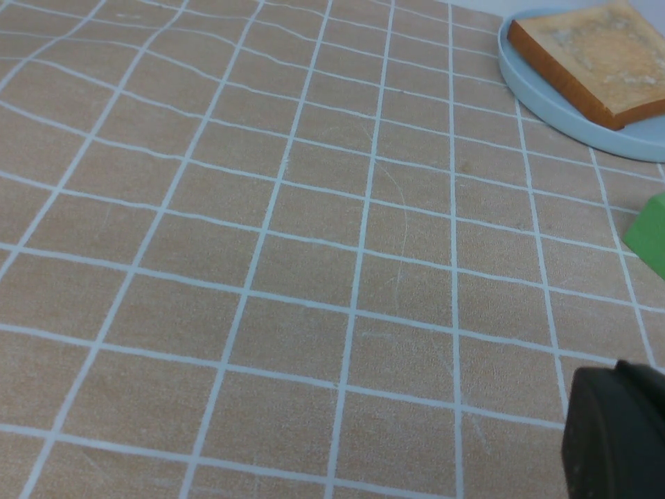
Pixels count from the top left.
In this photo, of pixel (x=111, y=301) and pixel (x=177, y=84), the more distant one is pixel (x=177, y=84).
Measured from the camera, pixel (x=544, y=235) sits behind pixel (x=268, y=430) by 10.6 centimetres.
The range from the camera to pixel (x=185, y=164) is 33.0 centimetres.
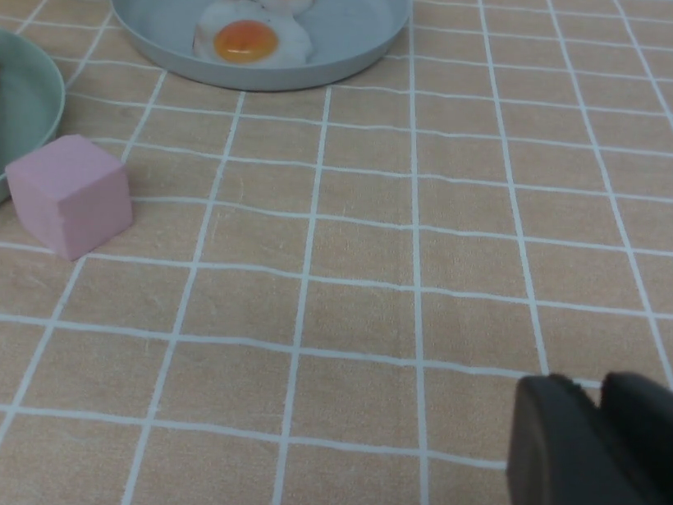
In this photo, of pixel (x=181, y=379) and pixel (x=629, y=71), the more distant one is pixel (x=629, y=71).
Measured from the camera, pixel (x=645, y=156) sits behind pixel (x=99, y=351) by 12.3 centimetres.
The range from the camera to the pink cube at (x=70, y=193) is 29.1 centimetres.
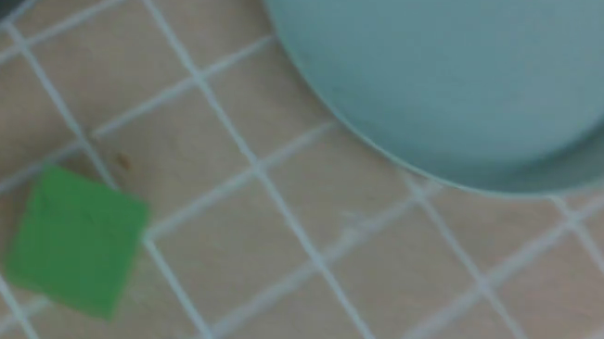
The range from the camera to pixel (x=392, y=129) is 32.2 centimetres.
